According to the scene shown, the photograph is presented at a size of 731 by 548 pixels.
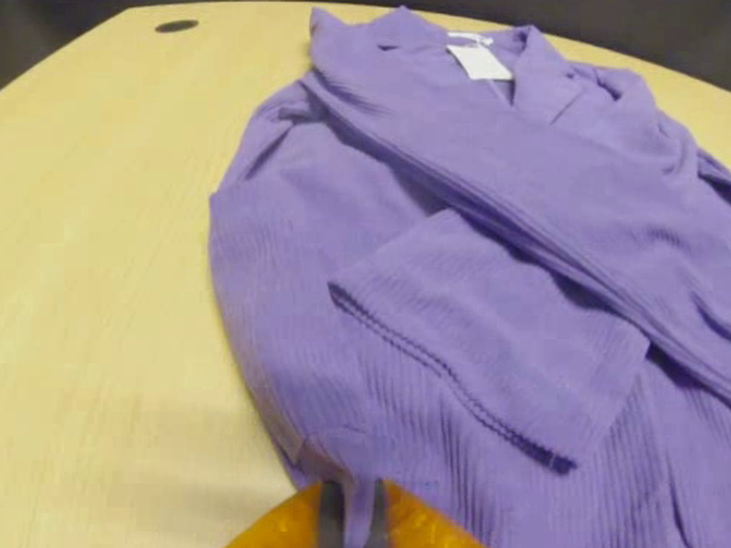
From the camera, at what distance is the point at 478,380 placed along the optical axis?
193 millimetres

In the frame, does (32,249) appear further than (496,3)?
No

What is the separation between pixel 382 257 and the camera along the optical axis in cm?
23.3

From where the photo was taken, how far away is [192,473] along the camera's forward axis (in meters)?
0.165

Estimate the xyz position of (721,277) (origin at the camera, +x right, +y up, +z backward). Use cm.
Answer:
(23.4, 0.0, -25.2)

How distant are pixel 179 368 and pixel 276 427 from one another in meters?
0.058

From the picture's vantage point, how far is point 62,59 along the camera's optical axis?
18.65 inches

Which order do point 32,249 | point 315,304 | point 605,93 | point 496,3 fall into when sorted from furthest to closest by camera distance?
point 496,3 > point 605,93 > point 32,249 > point 315,304

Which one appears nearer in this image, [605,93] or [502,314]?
[502,314]

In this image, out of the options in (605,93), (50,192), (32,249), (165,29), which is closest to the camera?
(32,249)

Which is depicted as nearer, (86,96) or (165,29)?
(86,96)

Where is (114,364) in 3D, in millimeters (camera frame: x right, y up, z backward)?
(-116, -47, -197)

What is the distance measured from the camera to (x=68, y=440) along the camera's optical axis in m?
0.166

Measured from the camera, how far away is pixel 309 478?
16.2 centimetres

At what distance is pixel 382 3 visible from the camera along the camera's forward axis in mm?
707

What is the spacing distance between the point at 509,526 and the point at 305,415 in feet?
0.299

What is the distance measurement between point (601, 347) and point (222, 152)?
0.280 meters

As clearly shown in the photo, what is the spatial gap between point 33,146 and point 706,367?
0.508 m

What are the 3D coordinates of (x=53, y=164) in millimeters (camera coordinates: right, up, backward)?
(-240, 99, -306)

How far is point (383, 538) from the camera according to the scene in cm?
10.6

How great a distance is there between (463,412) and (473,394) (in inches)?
0.40

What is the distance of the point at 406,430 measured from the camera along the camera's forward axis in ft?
0.585

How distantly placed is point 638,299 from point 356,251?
0.152 metres
